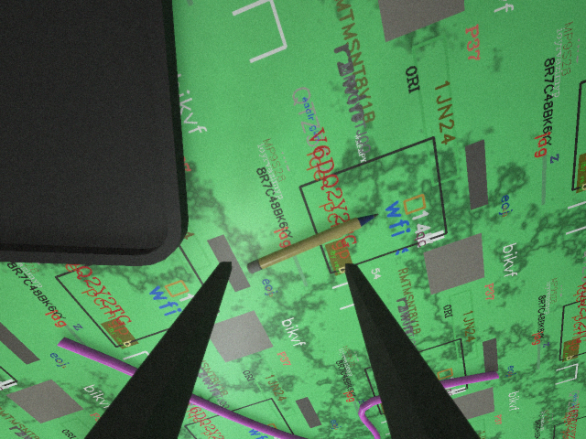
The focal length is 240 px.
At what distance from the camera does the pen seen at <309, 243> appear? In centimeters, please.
Approximately 14.4 centimeters
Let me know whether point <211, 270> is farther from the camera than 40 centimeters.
No
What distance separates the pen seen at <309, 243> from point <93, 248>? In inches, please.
Approximately 5.0 inches
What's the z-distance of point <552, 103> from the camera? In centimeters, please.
Approximately 13.2 centimeters
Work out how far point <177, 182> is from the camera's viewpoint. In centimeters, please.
Approximately 12.2 centimeters
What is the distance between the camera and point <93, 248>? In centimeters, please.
Approximately 13.8 centimeters
